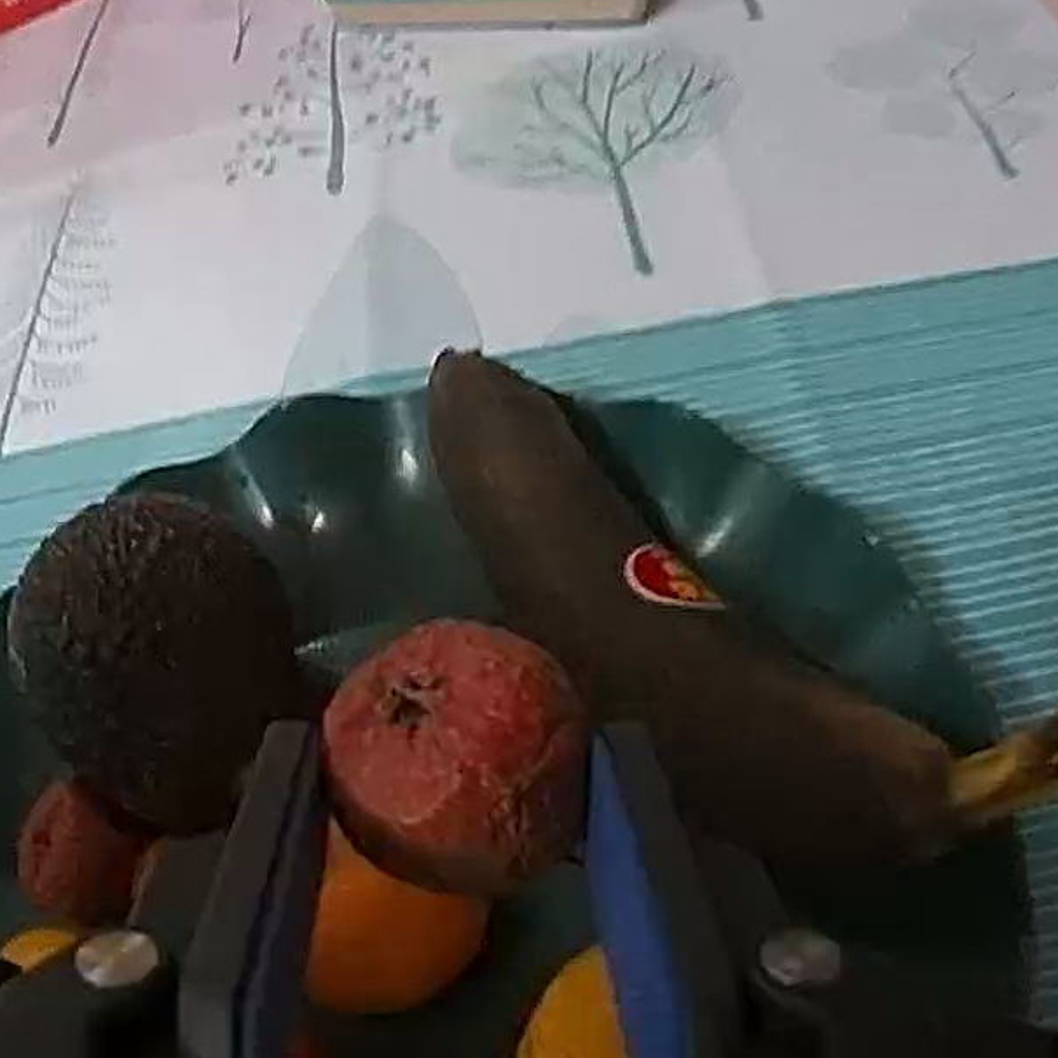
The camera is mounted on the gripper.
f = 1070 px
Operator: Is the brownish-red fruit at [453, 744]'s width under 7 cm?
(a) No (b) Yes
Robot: (b)
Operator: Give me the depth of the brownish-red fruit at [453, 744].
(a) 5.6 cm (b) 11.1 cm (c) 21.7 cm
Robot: (b)
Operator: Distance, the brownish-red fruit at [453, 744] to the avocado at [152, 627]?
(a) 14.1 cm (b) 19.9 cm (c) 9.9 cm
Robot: (c)
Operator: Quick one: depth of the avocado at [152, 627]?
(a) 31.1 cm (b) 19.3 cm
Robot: (b)
